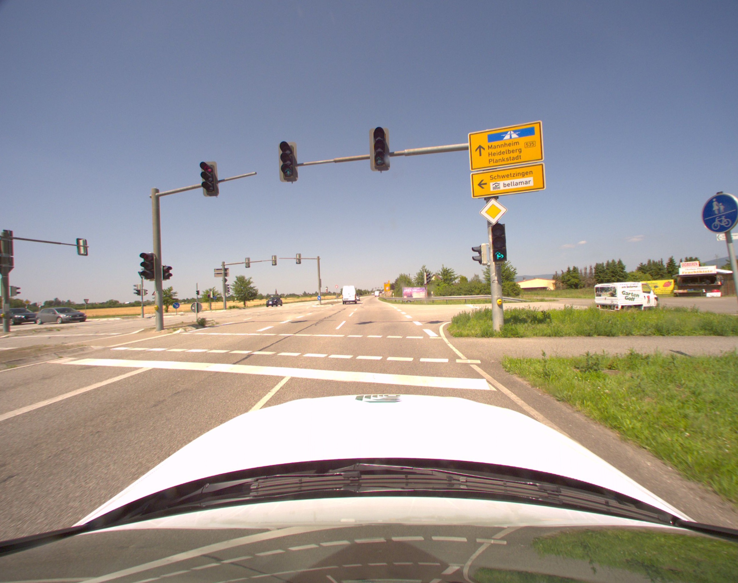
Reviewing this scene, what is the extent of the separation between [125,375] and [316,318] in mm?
11318

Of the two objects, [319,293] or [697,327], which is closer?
[697,327]

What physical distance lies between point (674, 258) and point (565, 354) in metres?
101

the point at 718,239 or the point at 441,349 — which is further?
the point at 718,239

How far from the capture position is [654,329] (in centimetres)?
792

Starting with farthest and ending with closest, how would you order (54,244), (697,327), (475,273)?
1. (475,273)
2. (54,244)
3. (697,327)

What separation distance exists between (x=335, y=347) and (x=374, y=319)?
7195 mm

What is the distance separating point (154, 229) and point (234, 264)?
2670 centimetres

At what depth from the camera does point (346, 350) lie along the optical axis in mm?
7066

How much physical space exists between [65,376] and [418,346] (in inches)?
295

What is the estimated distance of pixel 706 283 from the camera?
2655 centimetres

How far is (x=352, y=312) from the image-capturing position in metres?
20.5

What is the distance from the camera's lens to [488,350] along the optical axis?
666 centimetres

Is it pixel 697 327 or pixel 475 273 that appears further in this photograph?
pixel 475 273

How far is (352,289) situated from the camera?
38876 millimetres

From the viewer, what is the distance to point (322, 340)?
8.75m

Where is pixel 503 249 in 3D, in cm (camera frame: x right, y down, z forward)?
(389, -119, 832)

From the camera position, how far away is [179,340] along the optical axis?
9907 mm

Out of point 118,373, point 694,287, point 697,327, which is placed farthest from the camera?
point 694,287

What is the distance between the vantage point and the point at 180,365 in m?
6.01

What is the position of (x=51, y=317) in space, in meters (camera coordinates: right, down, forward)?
(-29.13, 2.47, 24.89)

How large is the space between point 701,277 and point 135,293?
57828 millimetres

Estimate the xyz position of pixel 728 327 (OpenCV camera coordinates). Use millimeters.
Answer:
(9513, 1004, 7422)
